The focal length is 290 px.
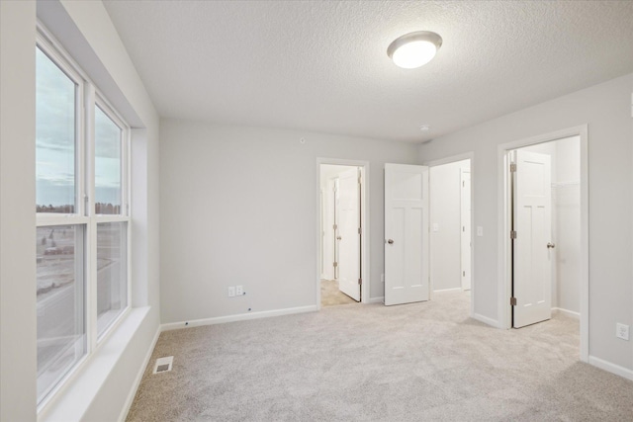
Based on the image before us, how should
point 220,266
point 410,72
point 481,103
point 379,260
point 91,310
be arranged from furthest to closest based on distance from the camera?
point 379,260
point 220,266
point 481,103
point 410,72
point 91,310

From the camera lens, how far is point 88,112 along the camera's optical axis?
5.42ft

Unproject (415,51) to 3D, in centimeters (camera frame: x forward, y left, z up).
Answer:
(186, -65, 103)

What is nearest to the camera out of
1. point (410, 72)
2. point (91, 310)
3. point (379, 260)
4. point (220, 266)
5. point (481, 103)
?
point (91, 310)

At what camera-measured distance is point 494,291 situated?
136 inches

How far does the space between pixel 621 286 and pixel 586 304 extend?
319 millimetres

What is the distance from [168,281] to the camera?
338 centimetres

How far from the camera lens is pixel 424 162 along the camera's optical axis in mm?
4582

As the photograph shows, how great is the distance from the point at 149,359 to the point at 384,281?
3.11 meters

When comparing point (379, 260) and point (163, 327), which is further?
point (379, 260)

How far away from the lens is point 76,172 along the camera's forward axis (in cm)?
155

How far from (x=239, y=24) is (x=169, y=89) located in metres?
1.25

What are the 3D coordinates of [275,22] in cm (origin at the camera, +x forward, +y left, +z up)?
(172, 25, 113)

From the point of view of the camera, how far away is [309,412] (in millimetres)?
1938

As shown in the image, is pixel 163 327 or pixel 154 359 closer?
pixel 154 359

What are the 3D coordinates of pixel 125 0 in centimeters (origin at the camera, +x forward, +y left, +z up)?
(154, 102, 113)

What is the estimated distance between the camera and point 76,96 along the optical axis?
1.60m

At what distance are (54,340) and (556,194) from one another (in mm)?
5350

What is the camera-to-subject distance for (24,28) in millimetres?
858

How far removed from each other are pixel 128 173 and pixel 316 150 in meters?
2.32

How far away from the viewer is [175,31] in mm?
1802

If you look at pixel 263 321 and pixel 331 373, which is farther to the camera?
pixel 263 321

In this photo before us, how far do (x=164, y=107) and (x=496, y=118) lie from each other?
3.76 metres
